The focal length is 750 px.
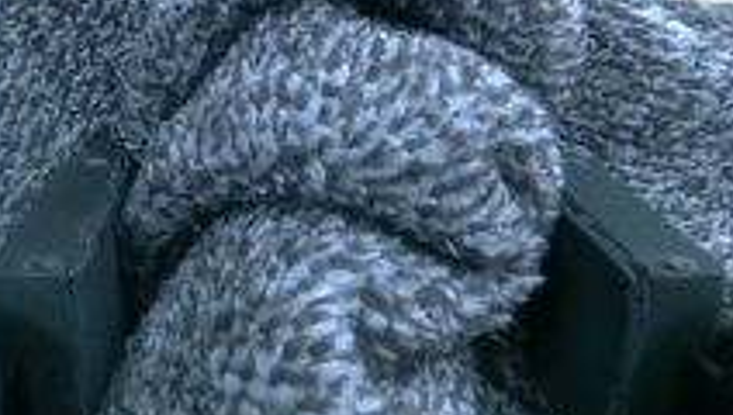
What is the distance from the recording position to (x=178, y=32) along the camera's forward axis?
7.9 cm

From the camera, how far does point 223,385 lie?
0.06 m

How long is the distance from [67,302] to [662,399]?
5.5cm

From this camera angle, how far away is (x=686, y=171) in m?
0.10

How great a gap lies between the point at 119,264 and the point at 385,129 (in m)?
0.03

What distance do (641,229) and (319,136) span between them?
3.3 cm

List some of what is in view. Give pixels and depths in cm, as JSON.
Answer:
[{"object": "cloth", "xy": [340, 171], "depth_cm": 6.9}]

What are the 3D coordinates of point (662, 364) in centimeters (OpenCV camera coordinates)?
(2.6, 1.4, 7.4)

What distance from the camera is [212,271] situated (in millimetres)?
70

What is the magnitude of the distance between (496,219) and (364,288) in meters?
0.01

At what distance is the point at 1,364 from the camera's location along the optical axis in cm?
6.3

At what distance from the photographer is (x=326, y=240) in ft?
0.22

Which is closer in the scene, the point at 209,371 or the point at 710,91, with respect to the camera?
the point at 209,371

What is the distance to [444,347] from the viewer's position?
0.07 meters

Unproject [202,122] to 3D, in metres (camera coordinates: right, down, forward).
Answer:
(-0.017, -0.009, 0.074)

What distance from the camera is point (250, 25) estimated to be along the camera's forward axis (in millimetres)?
77

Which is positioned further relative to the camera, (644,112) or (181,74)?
(644,112)

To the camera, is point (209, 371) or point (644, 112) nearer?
point (209, 371)
